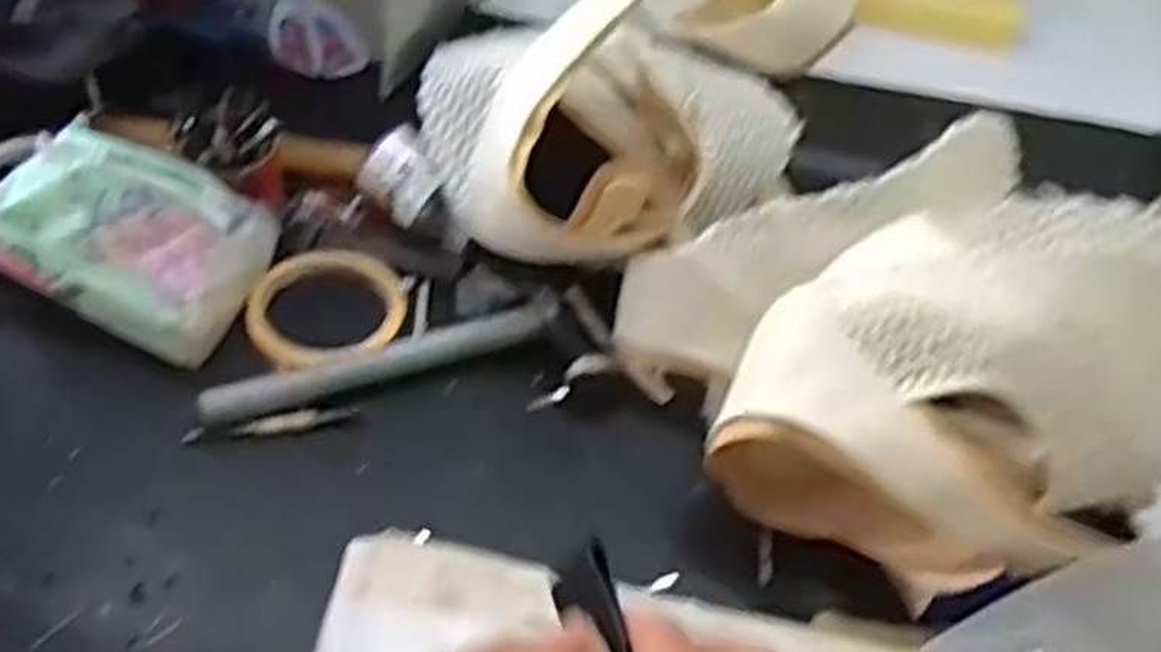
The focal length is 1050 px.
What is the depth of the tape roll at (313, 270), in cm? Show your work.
Edges: (245, 310), (409, 310)
Real size ≈ 10.1 cm
Size in pixels = 409 − 245 = 164 px
Distance = focal length × real size / size in pixels = 1050 × 10.1 / 164 = 64.7 cm
